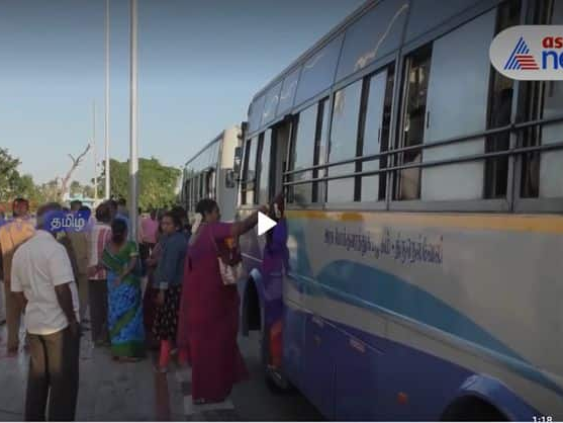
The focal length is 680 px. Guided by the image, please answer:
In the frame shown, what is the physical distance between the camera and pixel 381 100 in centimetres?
447

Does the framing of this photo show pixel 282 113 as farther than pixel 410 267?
Yes

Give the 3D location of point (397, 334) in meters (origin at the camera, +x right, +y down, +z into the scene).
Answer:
(0.65, 0.68, 3.80)

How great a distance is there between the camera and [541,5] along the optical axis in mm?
2856

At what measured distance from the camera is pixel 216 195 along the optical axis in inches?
685

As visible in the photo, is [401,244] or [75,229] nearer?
[401,244]

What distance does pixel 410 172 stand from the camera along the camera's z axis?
3.94m

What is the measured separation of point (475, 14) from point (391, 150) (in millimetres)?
1063

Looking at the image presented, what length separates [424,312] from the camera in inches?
137

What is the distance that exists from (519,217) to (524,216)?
0.09ft

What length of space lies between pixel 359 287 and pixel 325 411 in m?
1.19

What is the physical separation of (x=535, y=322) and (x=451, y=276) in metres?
0.65

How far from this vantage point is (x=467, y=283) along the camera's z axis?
121 inches

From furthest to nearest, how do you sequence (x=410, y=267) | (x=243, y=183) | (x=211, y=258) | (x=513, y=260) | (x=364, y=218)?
(x=243, y=183), (x=211, y=258), (x=364, y=218), (x=410, y=267), (x=513, y=260)

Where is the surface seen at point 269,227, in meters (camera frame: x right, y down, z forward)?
(-0.12, 0.15, 6.67)

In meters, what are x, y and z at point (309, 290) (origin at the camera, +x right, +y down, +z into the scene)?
(0.23, 0.65, 5.59)

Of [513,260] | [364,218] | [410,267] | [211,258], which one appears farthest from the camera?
[211,258]

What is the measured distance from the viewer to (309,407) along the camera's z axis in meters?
6.77

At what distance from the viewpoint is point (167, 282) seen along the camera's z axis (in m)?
7.59

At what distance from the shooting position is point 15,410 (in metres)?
6.31

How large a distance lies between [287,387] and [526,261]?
4212 mm

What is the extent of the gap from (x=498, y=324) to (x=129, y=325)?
6.22m

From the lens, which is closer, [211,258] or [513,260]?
[513,260]
